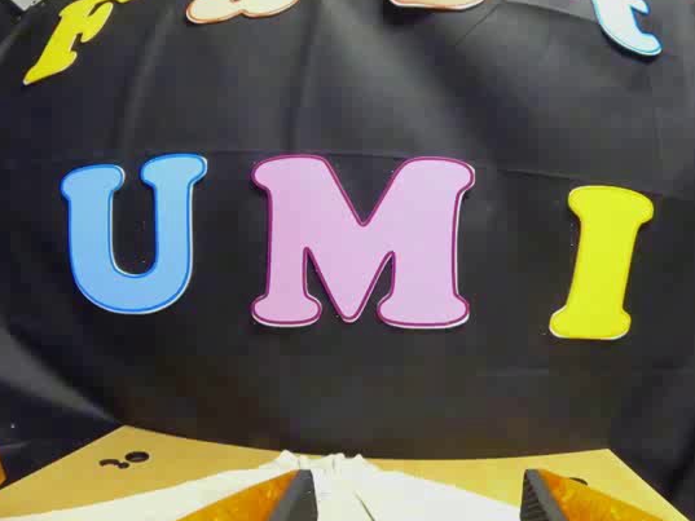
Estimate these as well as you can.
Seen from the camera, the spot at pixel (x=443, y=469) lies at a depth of 66 cm.
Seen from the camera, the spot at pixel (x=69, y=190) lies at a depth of 63 cm.
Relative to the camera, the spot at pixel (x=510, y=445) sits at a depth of 69 cm.
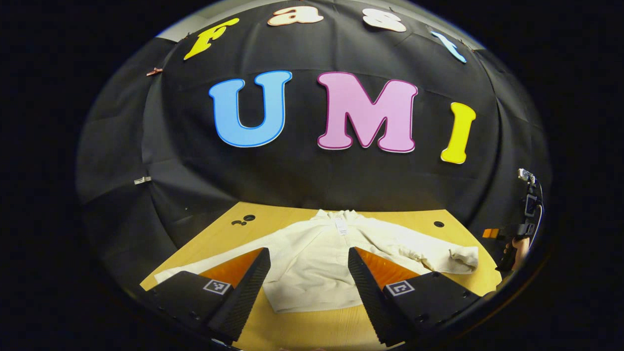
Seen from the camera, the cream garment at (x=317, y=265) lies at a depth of 35 cm.
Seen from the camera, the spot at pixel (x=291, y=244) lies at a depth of 45 cm.
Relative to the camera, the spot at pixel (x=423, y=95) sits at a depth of 39 cm.
